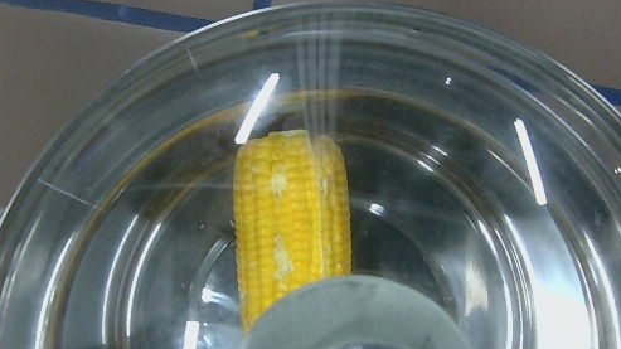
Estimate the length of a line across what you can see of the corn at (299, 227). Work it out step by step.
Real span ≈ 4.9 cm
Endpoints: (235, 231), (350, 225)
Span in pixels = √((350 - 235)² + (231 - 225)²) = 115 px
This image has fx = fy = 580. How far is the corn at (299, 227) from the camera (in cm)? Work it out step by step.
Depth = focal length × real span / span in pixels = 580 × 4.9 / 115 = 24.7 cm
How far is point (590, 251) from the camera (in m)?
0.21
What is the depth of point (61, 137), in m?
0.19
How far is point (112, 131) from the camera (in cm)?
19.9
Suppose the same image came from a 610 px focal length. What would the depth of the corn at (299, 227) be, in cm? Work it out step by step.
Depth = focal length × real span / span in pixels = 610 × 4.9 / 115 = 26.0 cm
